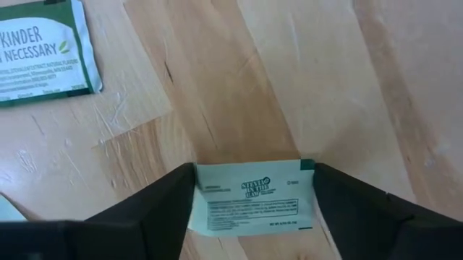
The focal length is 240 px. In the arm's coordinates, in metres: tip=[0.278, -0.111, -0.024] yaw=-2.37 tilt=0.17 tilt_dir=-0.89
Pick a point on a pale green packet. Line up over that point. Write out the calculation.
Pale green packet: at (252, 206)
Where the gripper would land: (255, 172)
Gap right in the image: about -0.003 m
Gap up in the image: about -0.005 m
Image right, in the arm's axes = (cos(yaw), sin(yaw)) = (cos(-2.37), sin(-2.37)) = (-0.717, -0.697)
Image up, in the arm's axes = (-sin(yaw), cos(yaw)) = (0.697, -0.717)
Move = gap right * image right + gap up * image up = -0.003 * (-0.717, -0.697) + (-0.005) * (0.697, -0.717) = (-0.001, 0.006) m
New position = tip + move = (0.278, -0.111) + (-0.001, 0.006) = (0.277, -0.105) m
Distance to move = sqrt((-0.001)^2 + 0.006^2) = 0.006 m
Lined up already (within 0.02 m)? 0.006 < 0.02, so yes
